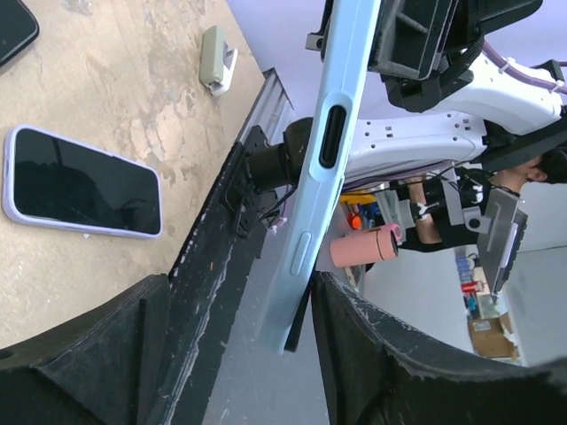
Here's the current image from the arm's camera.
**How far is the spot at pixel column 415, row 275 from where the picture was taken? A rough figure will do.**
291 cm

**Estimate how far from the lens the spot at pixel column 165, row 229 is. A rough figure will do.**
40 cm

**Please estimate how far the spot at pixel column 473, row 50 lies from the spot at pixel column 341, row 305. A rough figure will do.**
30 cm

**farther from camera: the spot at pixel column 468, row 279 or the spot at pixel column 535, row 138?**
The spot at pixel column 468, row 279

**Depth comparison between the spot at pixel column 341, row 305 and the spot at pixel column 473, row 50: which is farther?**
The spot at pixel column 473, row 50

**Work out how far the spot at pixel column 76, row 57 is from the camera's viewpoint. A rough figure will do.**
34 cm

